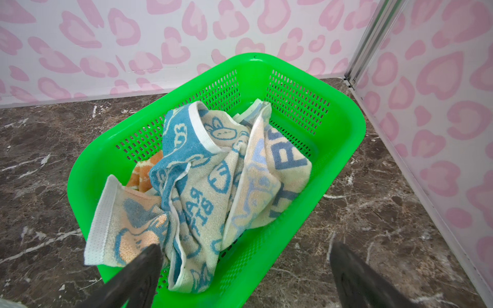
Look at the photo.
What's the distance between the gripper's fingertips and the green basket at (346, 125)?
23.2cm
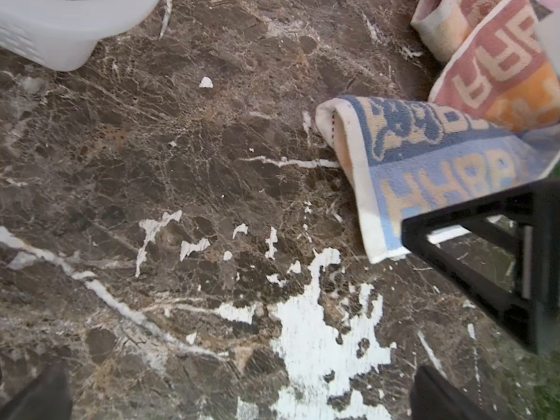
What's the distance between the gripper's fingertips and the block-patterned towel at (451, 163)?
27.4cm
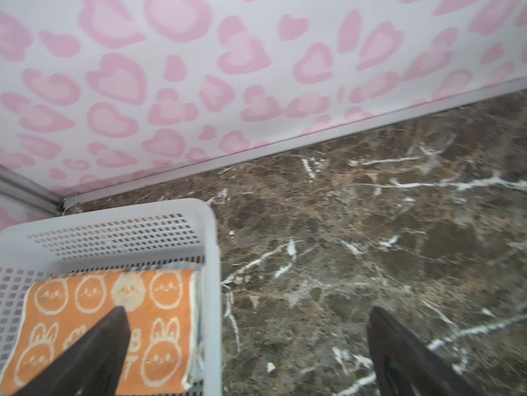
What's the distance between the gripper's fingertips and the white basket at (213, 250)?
19.5cm
